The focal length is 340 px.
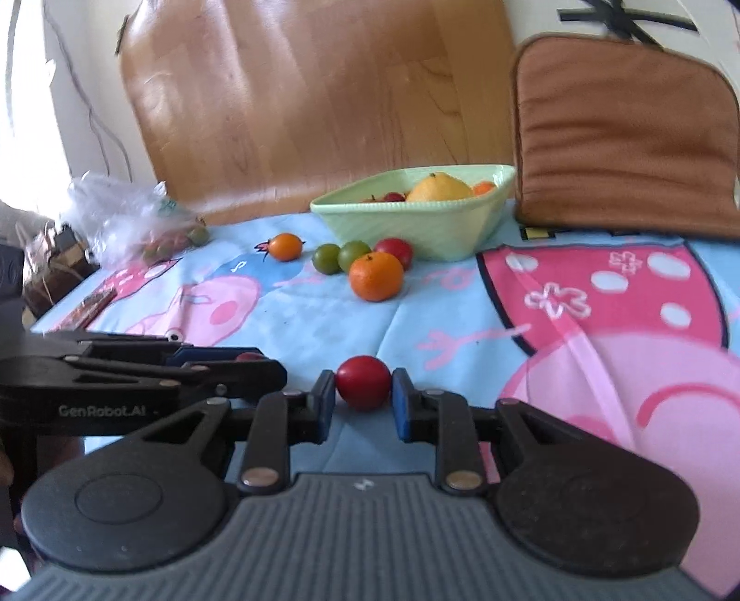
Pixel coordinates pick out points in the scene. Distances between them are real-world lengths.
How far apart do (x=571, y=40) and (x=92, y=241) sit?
776mm

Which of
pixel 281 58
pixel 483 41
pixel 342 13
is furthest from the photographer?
pixel 281 58

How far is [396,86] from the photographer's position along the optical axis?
41.8 centimetres

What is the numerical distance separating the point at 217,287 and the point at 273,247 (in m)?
0.073

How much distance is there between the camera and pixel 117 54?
0.513 metres

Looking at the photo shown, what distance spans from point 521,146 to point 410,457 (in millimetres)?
428

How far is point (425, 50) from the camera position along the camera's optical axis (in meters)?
0.369

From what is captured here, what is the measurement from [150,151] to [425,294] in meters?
0.767

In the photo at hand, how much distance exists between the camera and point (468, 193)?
0.273 metres

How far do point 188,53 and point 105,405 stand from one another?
0.679 metres

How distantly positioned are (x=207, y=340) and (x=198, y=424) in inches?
7.56

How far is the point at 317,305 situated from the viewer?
262 millimetres

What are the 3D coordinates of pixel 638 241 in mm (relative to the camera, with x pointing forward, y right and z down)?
(232, 249, -50)

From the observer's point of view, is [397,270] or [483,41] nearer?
[397,270]

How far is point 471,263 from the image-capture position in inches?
10.41

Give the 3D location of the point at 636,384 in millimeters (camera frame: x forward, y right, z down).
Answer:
(124, 134, 42)

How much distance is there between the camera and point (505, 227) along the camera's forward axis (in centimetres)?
31.9

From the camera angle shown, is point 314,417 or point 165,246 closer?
point 314,417

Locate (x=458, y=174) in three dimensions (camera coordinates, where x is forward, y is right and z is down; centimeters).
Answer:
(37.8, 11.6, -14.4)

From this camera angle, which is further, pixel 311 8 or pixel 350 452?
pixel 311 8

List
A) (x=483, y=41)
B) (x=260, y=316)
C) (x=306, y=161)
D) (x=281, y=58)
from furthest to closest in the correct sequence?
1. (x=306, y=161)
2. (x=281, y=58)
3. (x=483, y=41)
4. (x=260, y=316)

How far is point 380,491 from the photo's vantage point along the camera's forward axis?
53mm

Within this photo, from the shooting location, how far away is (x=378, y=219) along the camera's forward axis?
10.92 inches
